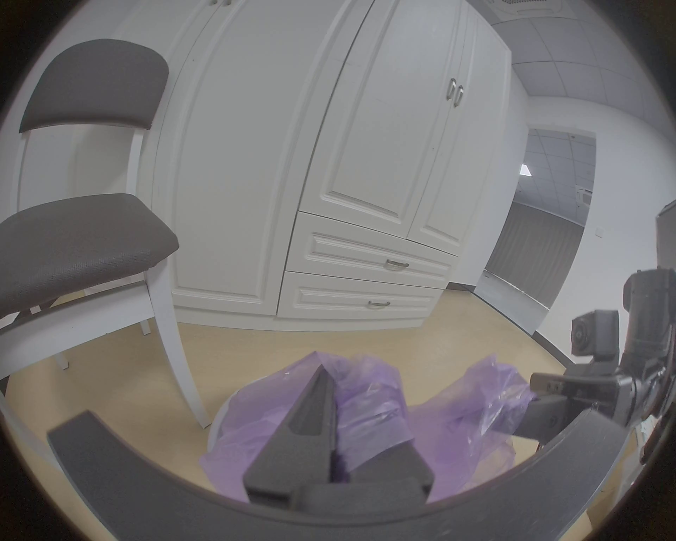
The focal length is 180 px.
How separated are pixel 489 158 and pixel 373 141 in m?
0.628

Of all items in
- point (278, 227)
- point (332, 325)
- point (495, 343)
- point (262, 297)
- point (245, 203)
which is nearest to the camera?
point (245, 203)

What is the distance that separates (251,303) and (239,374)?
0.731 feet

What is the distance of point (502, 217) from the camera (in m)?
1.708

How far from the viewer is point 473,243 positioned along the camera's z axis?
1.688 meters

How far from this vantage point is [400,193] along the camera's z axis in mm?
551

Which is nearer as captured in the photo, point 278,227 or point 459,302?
point 278,227

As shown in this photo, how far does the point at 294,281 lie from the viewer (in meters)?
0.572

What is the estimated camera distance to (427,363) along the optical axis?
707 mm

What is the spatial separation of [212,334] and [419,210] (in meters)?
0.844

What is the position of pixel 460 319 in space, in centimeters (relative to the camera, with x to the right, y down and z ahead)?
(96.0, 37.2, 123.6)

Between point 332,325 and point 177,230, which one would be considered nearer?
point 177,230

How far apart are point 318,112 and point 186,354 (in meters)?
0.768

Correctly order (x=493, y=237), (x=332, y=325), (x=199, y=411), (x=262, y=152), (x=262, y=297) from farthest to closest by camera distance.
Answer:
(x=493, y=237)
(x=332, y=325)
(x=262, y=297)
(x=262, y=152)
(x=199, y=411)

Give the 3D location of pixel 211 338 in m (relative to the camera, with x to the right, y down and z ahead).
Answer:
(-0.422, 0.222, 0.513)

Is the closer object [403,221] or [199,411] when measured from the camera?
[199,411]

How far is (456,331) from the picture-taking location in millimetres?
1032

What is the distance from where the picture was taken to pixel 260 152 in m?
0.376

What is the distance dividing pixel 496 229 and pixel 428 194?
2012 mm

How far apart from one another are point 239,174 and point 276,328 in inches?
20.35

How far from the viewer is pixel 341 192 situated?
0.491m

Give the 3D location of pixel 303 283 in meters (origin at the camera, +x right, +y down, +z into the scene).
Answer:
(-0.110, 0.037, 0.585)

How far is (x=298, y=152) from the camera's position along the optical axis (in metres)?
0.405
